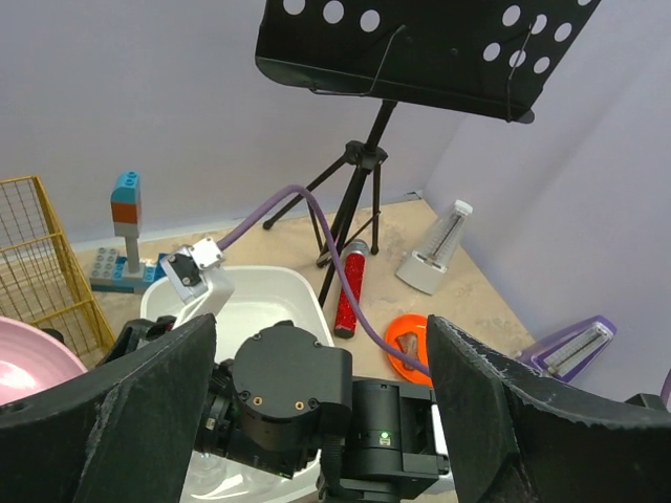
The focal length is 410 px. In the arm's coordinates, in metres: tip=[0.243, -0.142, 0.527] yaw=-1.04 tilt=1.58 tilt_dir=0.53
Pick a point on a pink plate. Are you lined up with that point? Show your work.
Pink plate: pixel (36, 362)
Where the gripper would land, going straight down: (277, 411)
Offset right in the image ≈ -0.164 m
Offset up in the image ≈ 0.062 m
Image right, in the arm's axes = (cos(yaw), sin(yaw)) = (cos(-1.04), sin(-1.04)) = (0.506, -0.862)
Image up, in the arm's axes = (-sin(yaw), cos(yaw)) = (0.862, 0.506)
Move = offset right × image right + offset up × image up = -0.164 × (0.506, -0.862) + 0.062 × (0.862, 0.506) = (-0.030, 0.173) m
Target = tip + move = (0.243, -0.142) + (-0.030, 0.173) = (0.213, 0.031) m
Length of the move = √((-0.030)² + 0.173²) = 0.176 m
Lined up (within 0.02 m)? 0.176 ≥ 0.02, so no
